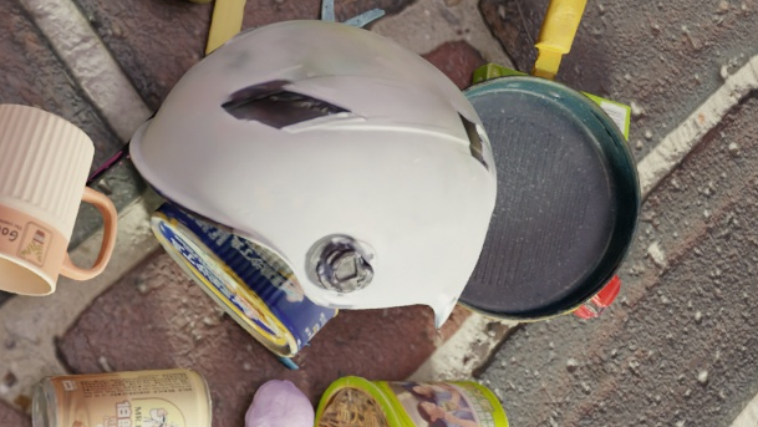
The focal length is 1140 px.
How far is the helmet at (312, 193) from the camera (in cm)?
77.9
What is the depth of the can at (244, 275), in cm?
83.1
